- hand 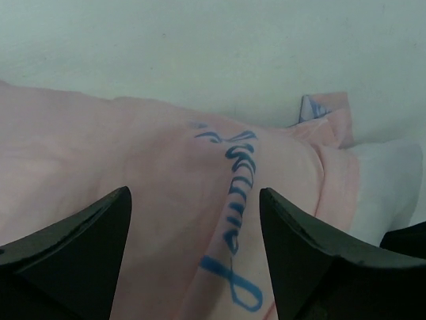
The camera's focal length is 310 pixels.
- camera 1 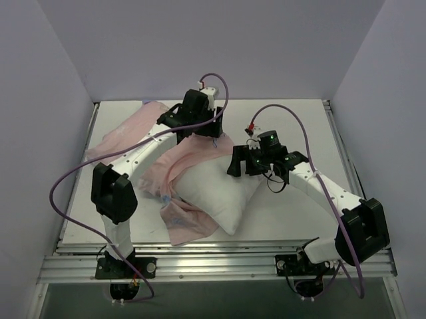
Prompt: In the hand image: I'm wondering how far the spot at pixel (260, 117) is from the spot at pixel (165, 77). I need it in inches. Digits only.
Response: 4.6

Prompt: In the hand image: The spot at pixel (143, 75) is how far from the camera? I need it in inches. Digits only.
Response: 12.9

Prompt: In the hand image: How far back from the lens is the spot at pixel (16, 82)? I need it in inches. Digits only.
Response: 11.9

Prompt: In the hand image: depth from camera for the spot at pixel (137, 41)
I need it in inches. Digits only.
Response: 12.9

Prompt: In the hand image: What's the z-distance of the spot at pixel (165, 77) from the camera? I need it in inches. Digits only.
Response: 13.1

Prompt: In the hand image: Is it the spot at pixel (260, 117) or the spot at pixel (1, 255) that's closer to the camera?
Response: spot at pixel (1, 255)

